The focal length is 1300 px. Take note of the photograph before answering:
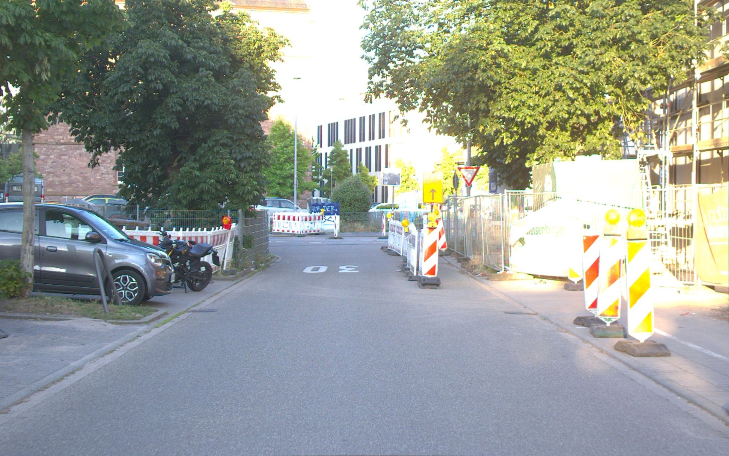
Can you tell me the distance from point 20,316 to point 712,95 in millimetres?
26100

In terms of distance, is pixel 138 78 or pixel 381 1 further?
pixel 381 1

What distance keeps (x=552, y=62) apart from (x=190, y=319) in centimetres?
1500

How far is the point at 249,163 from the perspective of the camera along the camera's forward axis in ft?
108

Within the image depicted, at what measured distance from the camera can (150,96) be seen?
31467 mm

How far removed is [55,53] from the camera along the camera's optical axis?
17.8m

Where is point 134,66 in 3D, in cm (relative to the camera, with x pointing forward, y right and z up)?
(3167, -555, 379)

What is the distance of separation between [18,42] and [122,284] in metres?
4.65

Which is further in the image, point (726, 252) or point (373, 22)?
point (373, 22)

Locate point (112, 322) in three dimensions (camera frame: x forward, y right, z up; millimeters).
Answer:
(17334, -3319, -1315)

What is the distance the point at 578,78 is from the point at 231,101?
8648mm

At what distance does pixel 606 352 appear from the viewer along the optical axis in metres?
15.0

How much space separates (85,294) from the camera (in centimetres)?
2050

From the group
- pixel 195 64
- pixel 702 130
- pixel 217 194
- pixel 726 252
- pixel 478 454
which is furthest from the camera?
pixel 702 130

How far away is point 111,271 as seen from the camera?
2025 centimetres

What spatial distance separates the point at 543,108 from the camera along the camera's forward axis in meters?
31.3

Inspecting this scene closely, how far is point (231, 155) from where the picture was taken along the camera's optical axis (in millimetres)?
32512

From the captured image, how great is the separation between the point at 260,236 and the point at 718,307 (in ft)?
47.5

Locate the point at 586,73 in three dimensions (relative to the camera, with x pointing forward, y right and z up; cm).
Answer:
(2971, 513, 338)

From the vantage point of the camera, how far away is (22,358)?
1344cm

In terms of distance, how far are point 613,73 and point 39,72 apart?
51.3ft

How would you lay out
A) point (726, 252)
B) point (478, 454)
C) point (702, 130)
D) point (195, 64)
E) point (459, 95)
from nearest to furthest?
point (478, 454)
point (726, 252)
point (459, 95)
point (195, 64)
point (702, 130)

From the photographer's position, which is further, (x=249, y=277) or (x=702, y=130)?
(x=702, y=130)
